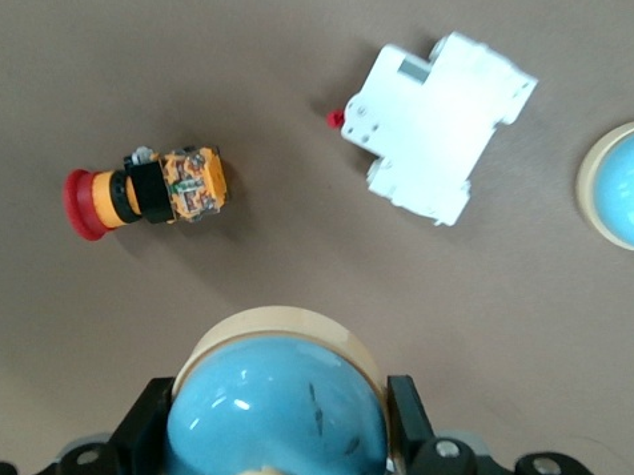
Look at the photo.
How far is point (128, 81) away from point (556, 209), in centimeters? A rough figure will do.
They're about 23 cm apart.
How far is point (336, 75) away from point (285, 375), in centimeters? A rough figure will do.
They're about 18 cm apart.
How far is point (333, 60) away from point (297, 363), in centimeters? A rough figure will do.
They're about 18 cm apart.
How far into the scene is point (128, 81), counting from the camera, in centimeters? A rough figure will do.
Roughly 27 cm.
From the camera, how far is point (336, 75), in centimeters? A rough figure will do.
Looks like 26 cm.
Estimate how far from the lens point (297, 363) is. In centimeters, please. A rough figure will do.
That's 13 cm.
